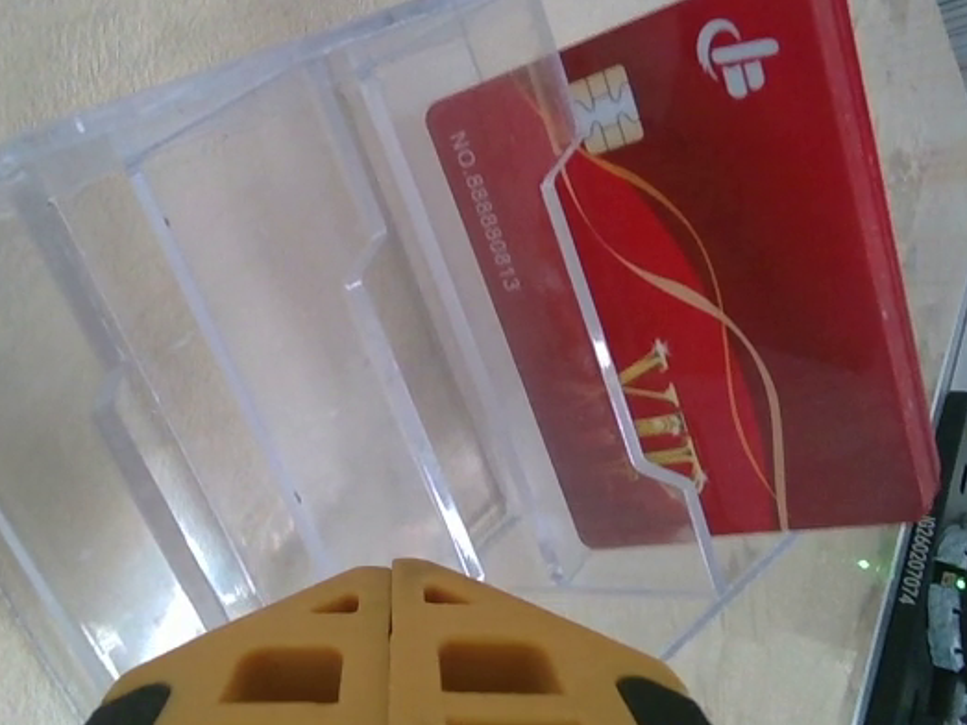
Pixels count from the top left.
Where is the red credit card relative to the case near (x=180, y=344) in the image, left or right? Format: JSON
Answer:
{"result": "right"}
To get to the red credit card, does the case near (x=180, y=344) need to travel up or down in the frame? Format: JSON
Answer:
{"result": "up"}
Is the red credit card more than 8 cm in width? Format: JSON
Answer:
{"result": false}
